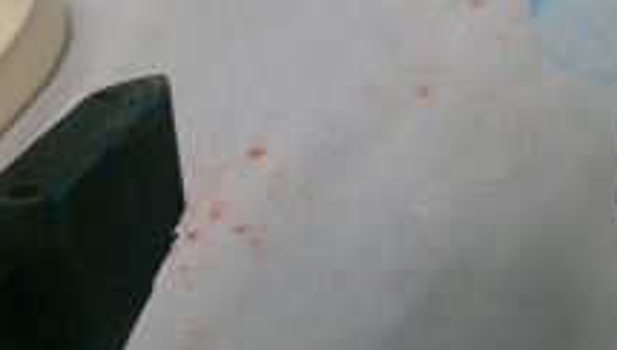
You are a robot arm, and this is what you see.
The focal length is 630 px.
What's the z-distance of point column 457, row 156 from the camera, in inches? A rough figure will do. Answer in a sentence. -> Point column 457, row 156 appears at a camera distance of 6 inches.
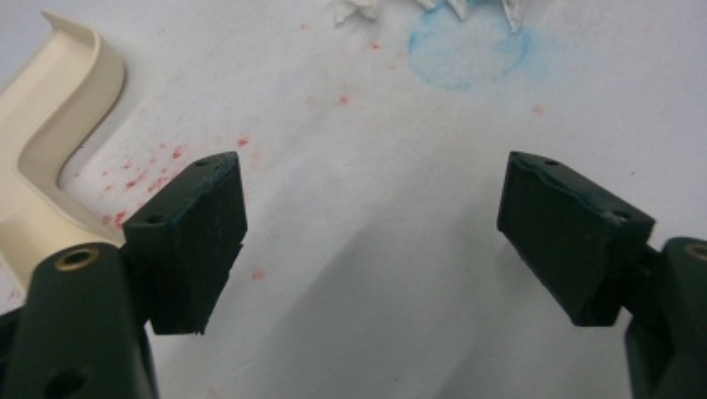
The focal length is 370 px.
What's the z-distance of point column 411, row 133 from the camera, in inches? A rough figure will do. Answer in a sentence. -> Point column 411, row 133 appears at a camera distance of 5 inches.
